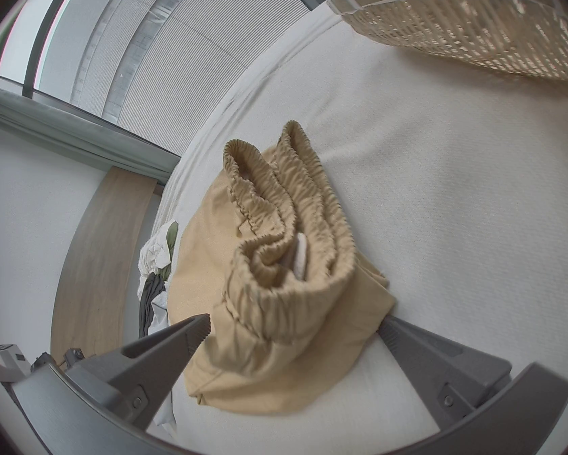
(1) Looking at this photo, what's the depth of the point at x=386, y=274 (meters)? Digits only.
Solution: 0.083
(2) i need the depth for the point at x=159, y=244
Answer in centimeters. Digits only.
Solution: 47.6
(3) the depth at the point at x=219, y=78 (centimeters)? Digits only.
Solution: 84.8
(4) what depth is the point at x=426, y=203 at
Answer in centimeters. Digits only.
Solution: 7.5
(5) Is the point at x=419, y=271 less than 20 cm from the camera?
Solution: yes
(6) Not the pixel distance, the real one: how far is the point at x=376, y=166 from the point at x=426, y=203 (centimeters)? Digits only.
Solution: 4.2
